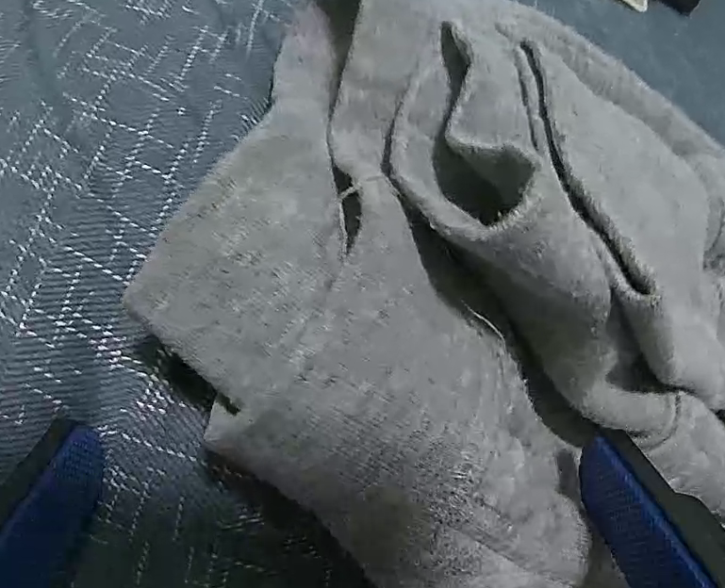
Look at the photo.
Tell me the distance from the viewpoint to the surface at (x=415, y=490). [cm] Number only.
9.0
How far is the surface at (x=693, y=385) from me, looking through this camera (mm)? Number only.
120
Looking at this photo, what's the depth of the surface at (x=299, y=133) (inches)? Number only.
4.2
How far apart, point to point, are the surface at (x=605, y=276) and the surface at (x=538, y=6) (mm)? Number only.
209
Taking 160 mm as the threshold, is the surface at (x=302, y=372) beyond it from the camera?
Nope
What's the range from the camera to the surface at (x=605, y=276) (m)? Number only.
0.096
